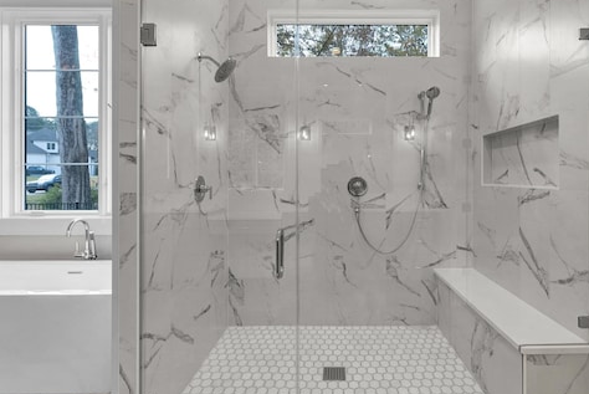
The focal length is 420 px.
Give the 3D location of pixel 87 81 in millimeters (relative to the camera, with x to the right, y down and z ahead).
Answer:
(-1452, -818, 3118)

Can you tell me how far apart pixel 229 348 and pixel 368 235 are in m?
0.80

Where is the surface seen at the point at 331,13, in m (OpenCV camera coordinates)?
(0.17, -0.84, 1.92)

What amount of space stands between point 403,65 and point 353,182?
0.58m

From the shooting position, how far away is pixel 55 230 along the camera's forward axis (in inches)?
117

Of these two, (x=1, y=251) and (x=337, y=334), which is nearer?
(x=337, y=334)

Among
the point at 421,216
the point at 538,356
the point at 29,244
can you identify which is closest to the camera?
the point at 538,356

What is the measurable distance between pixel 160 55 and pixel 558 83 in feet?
5.61

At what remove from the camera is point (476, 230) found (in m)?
1.87

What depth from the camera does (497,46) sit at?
200 cm

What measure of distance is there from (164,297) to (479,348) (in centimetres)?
140

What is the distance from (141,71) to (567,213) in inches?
72.9

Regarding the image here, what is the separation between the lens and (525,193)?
6.12 ft

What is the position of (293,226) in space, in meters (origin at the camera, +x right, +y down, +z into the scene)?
(0.00, 0.13, 1.85)

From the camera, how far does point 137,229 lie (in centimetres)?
175

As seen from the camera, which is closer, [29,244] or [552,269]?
[552,269]

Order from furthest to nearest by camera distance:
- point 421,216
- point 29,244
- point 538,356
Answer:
point 29,244 > point 421,216 > point 538,356

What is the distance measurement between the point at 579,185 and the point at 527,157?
375 mm

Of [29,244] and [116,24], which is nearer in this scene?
[116,24]

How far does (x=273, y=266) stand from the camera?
1866 millimetres

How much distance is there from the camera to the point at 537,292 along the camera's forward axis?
1826 mm

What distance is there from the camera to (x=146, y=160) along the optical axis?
5.89ft

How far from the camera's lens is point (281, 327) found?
6.12 feet
